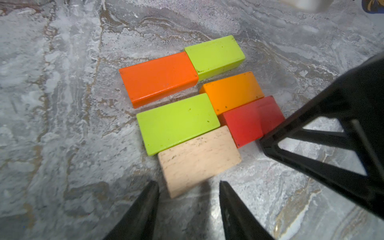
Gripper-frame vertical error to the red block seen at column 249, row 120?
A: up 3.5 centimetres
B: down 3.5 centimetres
A: up 3.5 centimetres
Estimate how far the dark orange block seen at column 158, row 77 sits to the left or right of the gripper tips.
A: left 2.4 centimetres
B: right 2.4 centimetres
A: left 2.4 centimetres
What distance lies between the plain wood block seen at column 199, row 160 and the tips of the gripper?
2.3 centimetres
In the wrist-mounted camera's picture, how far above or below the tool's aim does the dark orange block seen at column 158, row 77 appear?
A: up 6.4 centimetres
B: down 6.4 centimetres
A: up 6.4 centimetres
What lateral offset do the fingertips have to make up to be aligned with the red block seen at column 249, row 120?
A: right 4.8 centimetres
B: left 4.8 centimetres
A: right 4.8 centimetres
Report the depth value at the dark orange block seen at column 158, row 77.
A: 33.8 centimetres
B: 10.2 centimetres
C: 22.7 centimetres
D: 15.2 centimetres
B: 10.2 centimetres
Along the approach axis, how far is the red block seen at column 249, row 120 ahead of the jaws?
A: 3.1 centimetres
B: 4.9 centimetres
A: 3.1 centimetres
